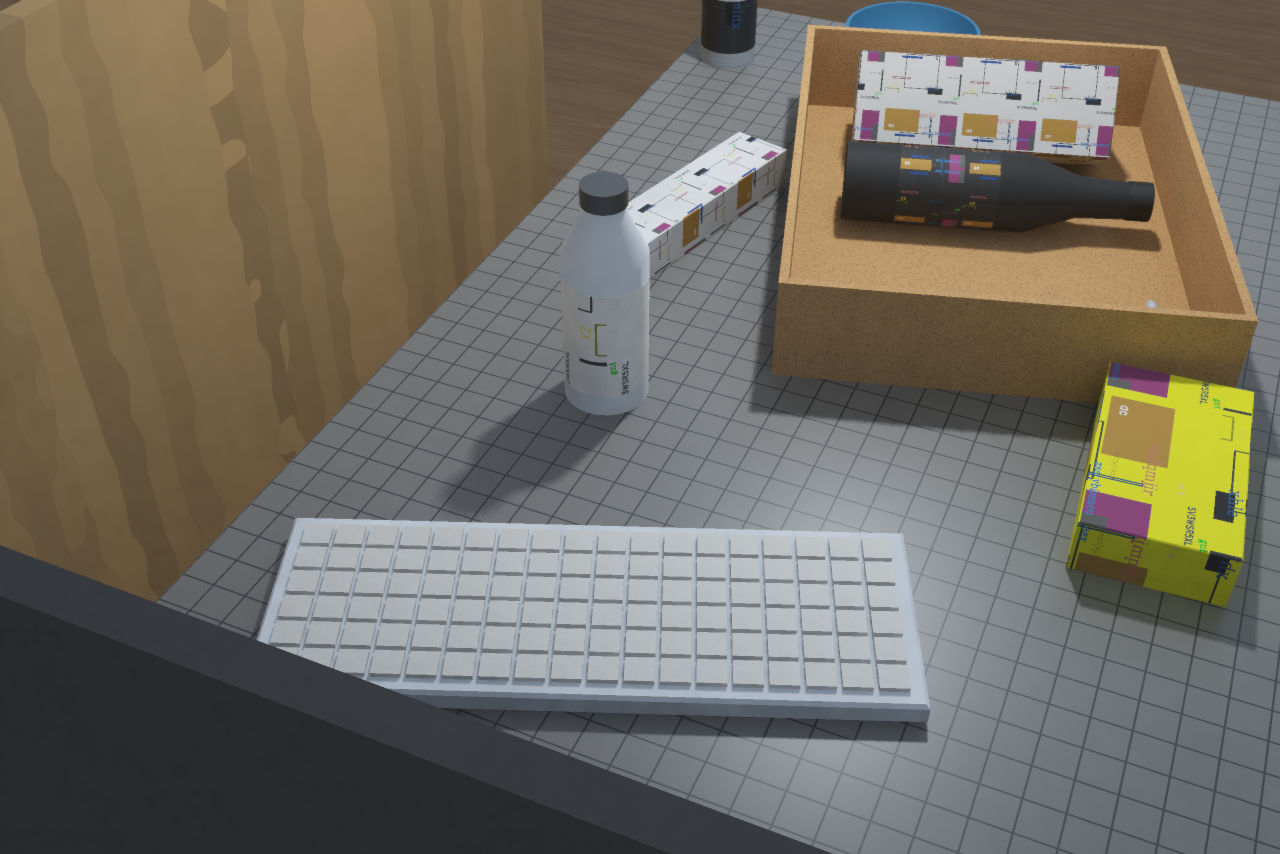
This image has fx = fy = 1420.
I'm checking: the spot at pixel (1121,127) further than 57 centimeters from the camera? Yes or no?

Yes

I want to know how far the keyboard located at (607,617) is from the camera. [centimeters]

77.1 centimeters.

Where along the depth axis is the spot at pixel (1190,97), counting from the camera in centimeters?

Approximately 128.2 centimeters.

